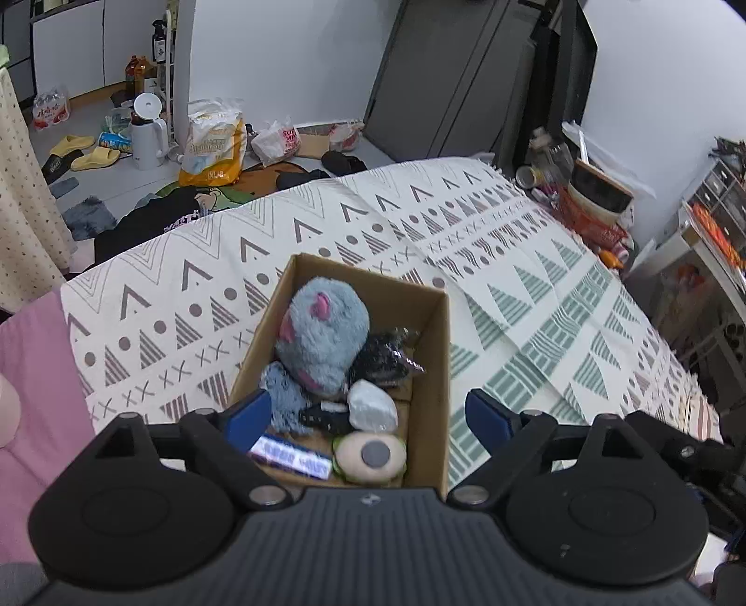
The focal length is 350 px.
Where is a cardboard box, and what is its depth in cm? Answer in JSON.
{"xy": [392, 301], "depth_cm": 31.9}
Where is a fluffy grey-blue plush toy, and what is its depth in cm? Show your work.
Pixel: (325, 327)
Endpoints: (297, 380), (346, 284)
Size in pixels = √((346 − 297)² + (380 − 284)²) = 108 px
True size ≈ 9.2 cm
Depth = focal length × true size ÷ size in pixels = 350 × 9.2 ÷ 108 = 29.8 cm
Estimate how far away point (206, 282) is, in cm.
35.7
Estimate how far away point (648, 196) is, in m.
0.599
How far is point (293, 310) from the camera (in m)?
0.270
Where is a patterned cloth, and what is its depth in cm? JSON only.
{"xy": [548, 331], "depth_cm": 43.8}
